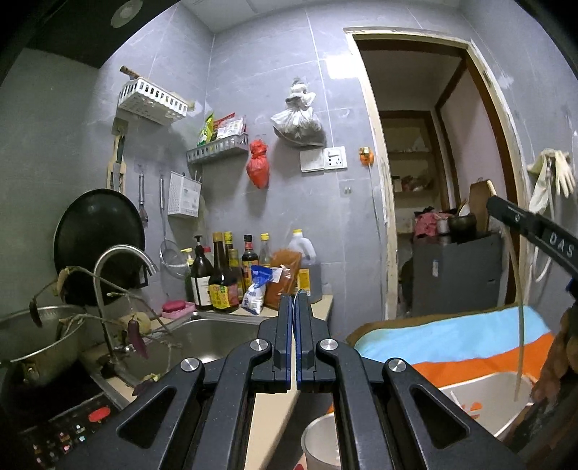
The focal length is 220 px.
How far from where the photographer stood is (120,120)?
46.8 cm

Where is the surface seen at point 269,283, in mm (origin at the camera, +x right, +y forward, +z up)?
(-67, 721, -129)

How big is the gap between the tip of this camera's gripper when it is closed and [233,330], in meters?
0.569

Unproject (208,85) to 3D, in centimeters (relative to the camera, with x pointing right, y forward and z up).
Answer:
(-42.7, 89.1, 83.5)

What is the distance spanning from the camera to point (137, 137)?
21.75 inches

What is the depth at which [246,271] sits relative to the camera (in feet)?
2.675

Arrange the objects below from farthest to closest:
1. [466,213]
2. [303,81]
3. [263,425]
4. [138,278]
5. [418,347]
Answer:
[466,213]
[303,81]
[138,278]
[418,347]
[263,425]

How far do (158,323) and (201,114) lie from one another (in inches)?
36.82

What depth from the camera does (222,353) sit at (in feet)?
2.078

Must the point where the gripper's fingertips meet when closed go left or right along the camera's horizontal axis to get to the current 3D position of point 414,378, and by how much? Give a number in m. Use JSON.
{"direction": "right", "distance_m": 0.042}

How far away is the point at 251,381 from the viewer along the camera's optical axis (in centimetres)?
6.6

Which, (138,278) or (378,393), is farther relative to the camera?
(138,278)

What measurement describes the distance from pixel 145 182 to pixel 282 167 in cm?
51.0

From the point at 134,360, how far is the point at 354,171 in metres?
0.879

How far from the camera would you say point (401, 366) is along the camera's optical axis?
0.063 m

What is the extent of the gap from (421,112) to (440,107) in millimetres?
245

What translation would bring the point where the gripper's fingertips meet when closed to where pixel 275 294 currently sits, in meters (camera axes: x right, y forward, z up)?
(-0.047, 0.574, -0.127)

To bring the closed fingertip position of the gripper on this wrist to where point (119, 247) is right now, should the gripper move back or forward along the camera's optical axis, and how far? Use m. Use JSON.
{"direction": "forward", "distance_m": 0.227}

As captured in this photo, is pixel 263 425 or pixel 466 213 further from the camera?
pixel 466 213

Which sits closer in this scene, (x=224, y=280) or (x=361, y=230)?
(x=224, y=280)

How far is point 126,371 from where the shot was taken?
1.054 ft

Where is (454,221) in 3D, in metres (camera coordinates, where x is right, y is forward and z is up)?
(1.037, 1.115, 0.146)

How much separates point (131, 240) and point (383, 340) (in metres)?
0.691

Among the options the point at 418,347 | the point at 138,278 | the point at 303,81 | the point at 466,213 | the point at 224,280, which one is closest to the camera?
the point at 418,347

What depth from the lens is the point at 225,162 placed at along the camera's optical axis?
88.6cm

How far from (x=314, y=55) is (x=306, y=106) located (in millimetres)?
360

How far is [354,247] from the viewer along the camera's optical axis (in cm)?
77.7
